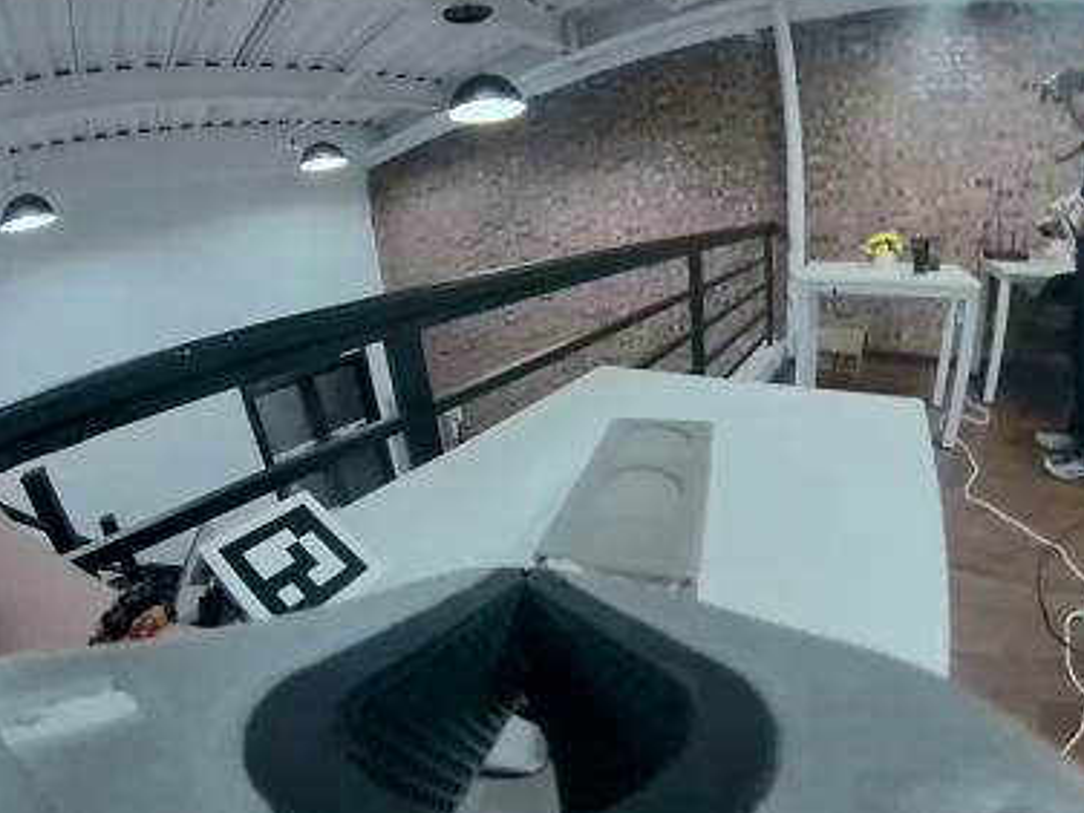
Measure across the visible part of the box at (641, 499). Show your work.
Real size ≈ 10.8 cm
Edge pixels: (572, 492), (704, 506)
Size in the image = √((704 - 572)² + (506 - 492)²) = 133 px
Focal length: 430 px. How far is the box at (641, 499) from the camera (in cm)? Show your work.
Depth = focal length · real size / size in the image = 430 · 10.8 / 133 = 34.9 cm
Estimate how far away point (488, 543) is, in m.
0.411
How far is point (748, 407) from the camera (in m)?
0.614
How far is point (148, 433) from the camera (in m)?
3.371
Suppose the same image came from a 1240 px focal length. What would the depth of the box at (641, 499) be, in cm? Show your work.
Depth = focal length · real size / size in the image = 1240 · 10.8 / 133 = 100.7 cm
